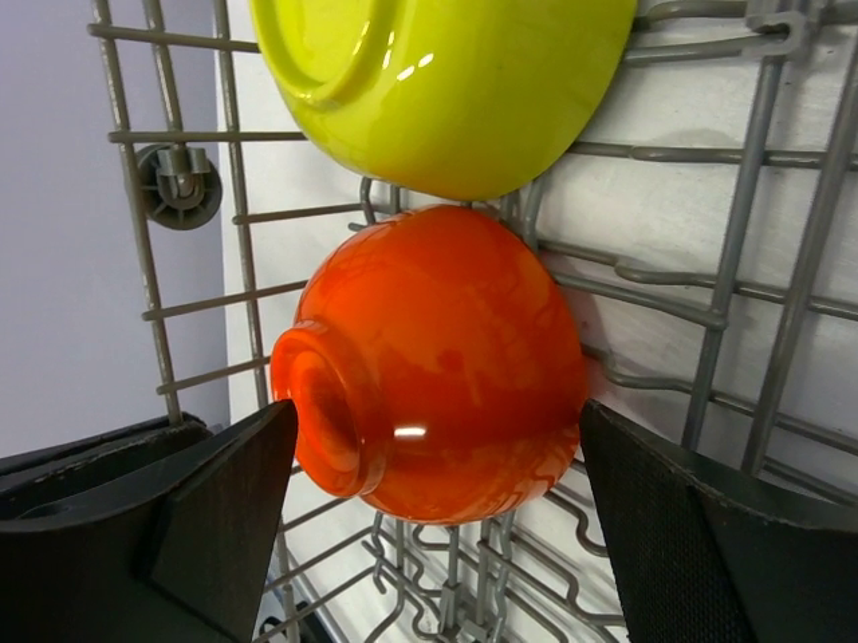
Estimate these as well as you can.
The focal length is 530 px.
<question>Compare the lime-yellow bowl at [451, 99] and the orange bowl at [431, 361]: which one is farther from the gripper's fingertips?</question>
<answer>The lime-yellow bowl</answer>
<question>Where the lime-yellow bowl at [451, 99] currently is, that's where the dish rack at [526, 575] should go; what's the move in the camera's left/right, up/down and forward/back directions?</question>
<answer>Left: 2.9 cm / up: 13.9 cm / back: 8.4 cm</answer>
